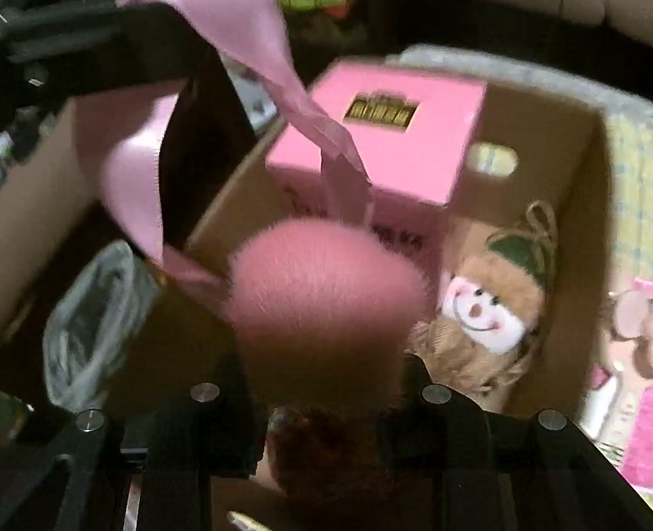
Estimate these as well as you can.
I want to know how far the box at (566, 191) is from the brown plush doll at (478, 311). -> About 109 mm apart.
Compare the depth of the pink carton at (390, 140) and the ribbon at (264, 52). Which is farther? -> My answer is the pink carton.
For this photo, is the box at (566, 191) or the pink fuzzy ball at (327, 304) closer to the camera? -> Going with the pink fuzzy ball.
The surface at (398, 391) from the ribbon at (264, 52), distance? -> About 81 mm, straight-line.
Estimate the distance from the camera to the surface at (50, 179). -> Somewhere near 532 mm.
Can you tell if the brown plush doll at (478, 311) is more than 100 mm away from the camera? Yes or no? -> Yes
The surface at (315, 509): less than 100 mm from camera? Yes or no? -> No
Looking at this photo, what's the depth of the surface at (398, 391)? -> Roughly 83 mm.
